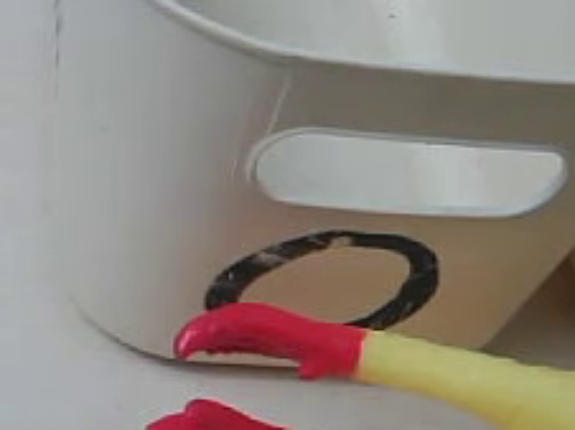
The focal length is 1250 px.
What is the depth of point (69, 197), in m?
0.367
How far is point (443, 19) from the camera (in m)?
0.489
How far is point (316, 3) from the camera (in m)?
0.504
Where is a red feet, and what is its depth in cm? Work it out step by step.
Position in the image: (263, 329)
Opposite edges: (189, 325), (360, 353)
Size in pixels = √((360 - 189)² + (353 - 325)²) = 173 px
Physical size ≈ 4.4 cm
Depth = focal length × physical size / size in pixels = 1250 × 4.4 / 173 = 31.8 cm
